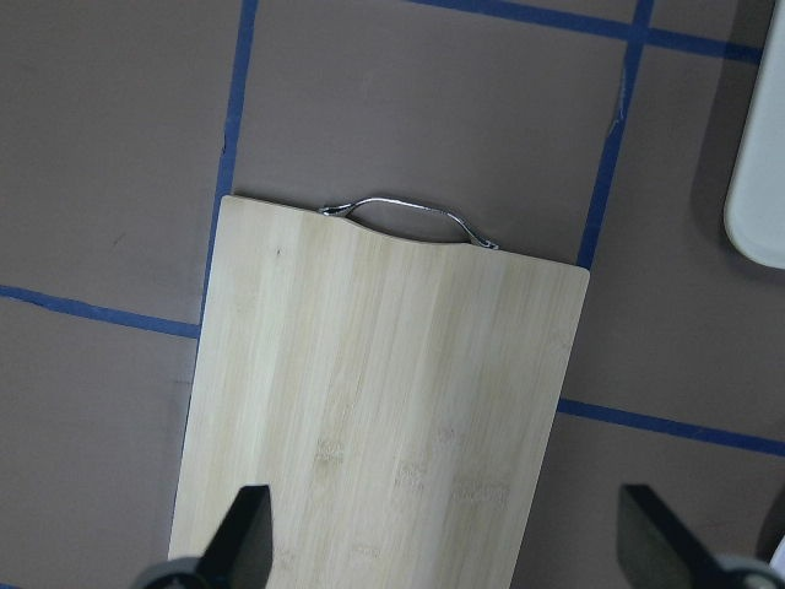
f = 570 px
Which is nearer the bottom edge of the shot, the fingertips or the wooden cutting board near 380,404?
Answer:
the fingertips
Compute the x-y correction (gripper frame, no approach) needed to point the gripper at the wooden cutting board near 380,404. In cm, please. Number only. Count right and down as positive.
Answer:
-2.4, 3.9
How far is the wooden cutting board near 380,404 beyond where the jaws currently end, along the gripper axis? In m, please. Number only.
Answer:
0.216
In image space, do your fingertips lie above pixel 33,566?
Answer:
yes
